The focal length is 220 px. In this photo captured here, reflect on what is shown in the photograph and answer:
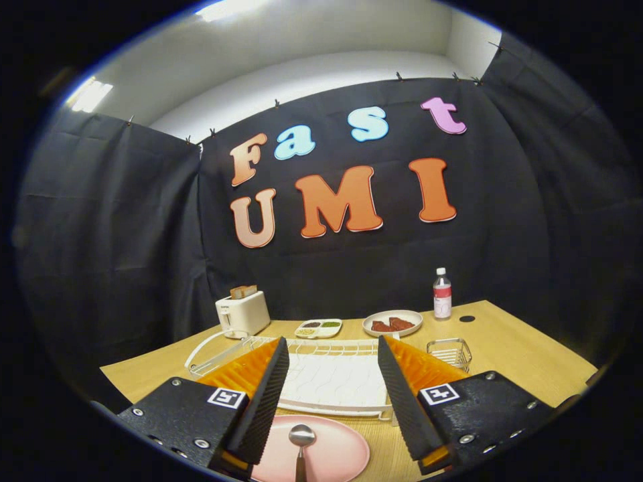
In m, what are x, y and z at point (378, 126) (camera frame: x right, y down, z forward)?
(0.251, -0.595, 0.842)

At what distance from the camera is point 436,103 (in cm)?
74.5

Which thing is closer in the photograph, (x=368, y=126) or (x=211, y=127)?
(x=368, y=126)

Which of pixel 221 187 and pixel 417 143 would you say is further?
pixel 221 187

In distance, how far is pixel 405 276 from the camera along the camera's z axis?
2.535 feet

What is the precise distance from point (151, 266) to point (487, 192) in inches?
61.44

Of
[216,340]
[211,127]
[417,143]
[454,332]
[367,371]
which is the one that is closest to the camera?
[367,371]

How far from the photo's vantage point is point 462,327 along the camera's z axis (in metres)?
0.473

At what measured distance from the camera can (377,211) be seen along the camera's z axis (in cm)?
82.3

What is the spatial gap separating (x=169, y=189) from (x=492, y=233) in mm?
1602

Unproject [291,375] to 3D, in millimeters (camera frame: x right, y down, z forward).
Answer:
(-70, 335, 389)

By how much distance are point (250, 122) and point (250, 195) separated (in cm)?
57.7

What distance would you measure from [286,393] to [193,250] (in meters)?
1.034

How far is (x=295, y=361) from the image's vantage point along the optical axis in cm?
45.6

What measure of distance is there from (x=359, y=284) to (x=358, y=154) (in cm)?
62.0

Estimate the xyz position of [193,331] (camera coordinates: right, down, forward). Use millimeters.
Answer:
(-691, 542, 929)

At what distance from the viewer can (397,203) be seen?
79.8 centimetres

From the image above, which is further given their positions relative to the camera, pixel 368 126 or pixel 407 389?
pixel 368 126

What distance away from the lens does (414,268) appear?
2.506 ft

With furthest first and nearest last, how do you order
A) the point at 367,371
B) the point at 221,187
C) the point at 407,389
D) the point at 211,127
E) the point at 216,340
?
the point at 211,127 → the point at 221,187 → the point at 216,340 → the point at 367,371 → the point at 407,389

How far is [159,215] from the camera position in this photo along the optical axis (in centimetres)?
93.4

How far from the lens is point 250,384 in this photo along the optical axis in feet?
0.256

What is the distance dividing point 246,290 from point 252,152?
825 millimetres
